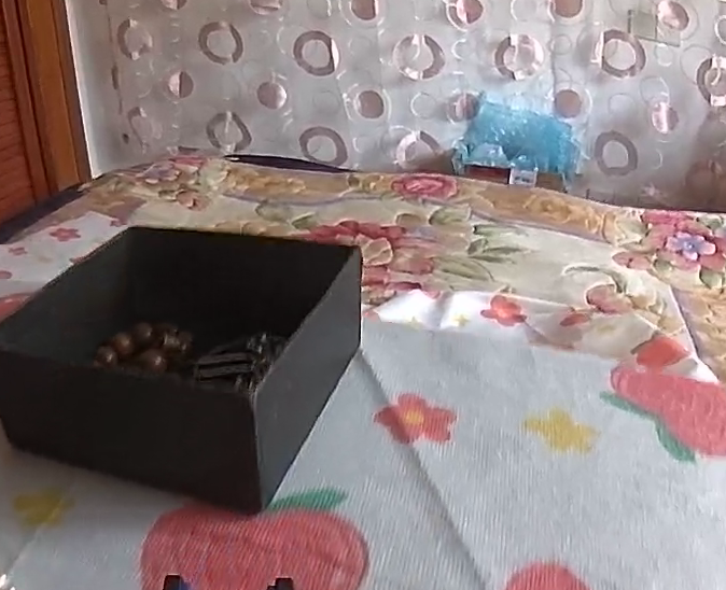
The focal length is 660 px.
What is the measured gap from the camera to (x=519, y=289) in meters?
1.044

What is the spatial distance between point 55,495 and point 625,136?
6.641 ft

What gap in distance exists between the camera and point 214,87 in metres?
2.148

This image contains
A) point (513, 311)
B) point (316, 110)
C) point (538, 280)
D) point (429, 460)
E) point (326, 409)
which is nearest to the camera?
point (429, 460)

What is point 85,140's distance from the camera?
2.298 meters

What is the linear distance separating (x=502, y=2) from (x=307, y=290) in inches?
73.13

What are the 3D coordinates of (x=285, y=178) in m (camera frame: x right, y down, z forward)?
(-0.162, -0.261, 1.457)

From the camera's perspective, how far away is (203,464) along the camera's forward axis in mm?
224

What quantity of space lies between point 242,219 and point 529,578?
3.736 feet

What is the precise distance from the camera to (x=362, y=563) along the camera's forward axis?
0.213 metres

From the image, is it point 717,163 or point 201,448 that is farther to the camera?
point 717,163

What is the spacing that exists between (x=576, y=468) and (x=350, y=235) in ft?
3.236

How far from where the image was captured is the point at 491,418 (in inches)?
11.37

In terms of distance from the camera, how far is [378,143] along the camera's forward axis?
2.133m

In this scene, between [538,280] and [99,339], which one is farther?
[538,280]

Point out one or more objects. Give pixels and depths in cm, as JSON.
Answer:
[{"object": "black box", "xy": [125, 422], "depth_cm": 22.6}]

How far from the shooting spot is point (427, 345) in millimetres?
342

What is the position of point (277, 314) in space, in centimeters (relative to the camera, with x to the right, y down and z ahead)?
(-4.2, 1.0, 32.4)
